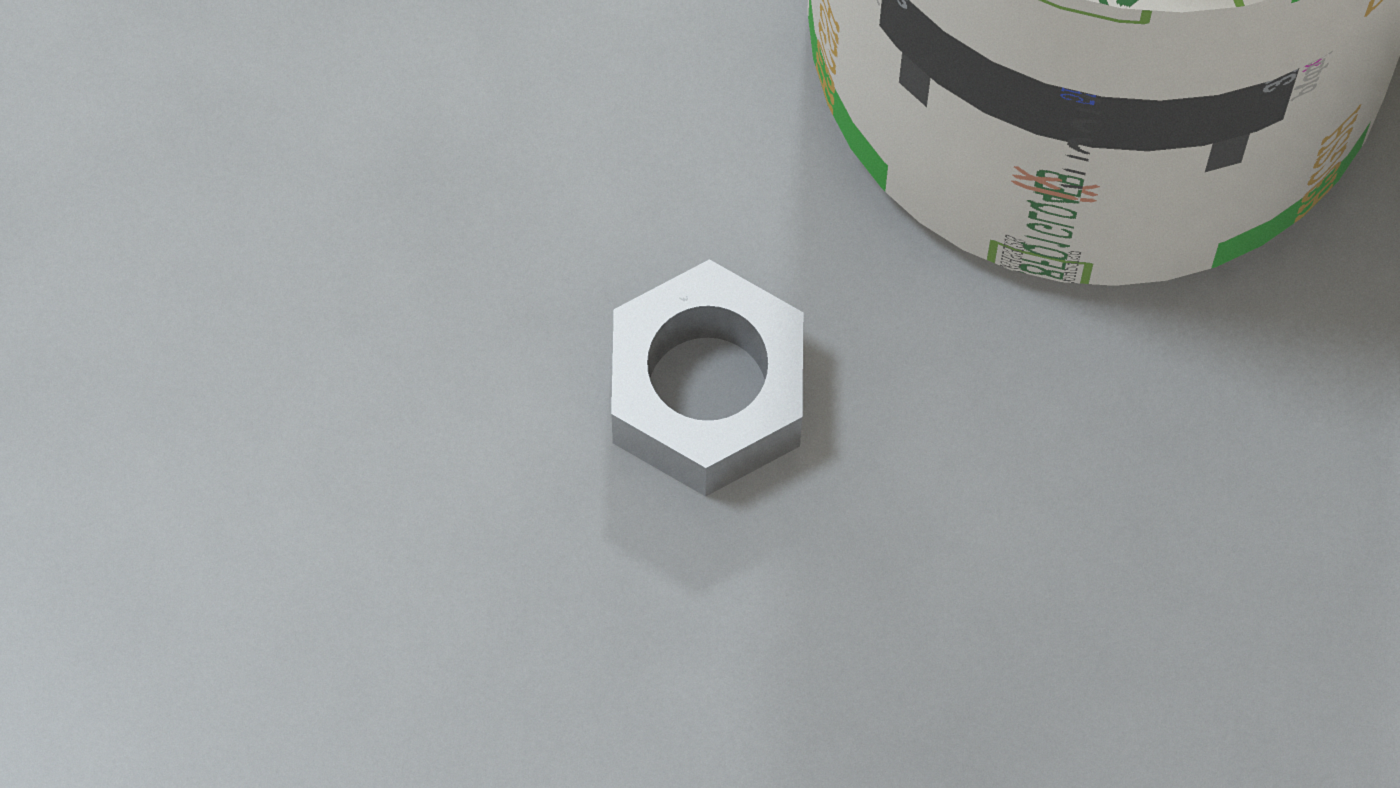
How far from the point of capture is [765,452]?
67.8 cm

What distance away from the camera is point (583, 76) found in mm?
701

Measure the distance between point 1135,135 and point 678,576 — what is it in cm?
9.4

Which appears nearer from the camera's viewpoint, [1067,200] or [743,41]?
[1067,200]

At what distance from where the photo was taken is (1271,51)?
0.61 metres

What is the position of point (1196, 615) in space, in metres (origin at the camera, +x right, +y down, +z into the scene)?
(0.067, 0.030, 0.677)

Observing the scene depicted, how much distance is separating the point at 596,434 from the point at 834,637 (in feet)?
0.14

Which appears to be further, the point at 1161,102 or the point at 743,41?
the point at 743,41

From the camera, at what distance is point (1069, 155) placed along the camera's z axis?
0.64 meters

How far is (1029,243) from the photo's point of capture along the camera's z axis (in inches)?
26.54

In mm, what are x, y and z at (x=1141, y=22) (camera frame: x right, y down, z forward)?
(53, -44, 595)

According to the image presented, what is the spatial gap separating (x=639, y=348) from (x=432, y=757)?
0.202 feet

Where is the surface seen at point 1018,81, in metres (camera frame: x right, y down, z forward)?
(0.040, -0.039, 0.623)

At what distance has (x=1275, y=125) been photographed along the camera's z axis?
2.093 ft

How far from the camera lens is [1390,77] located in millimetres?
679

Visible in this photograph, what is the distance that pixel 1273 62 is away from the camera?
24.16 inches

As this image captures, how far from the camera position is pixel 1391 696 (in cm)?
67.4

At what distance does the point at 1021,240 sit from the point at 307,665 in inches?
4.41

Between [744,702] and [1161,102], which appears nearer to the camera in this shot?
[1161,102]

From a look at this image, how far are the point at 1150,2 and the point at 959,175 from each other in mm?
76

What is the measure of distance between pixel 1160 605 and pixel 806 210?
0.07 metres
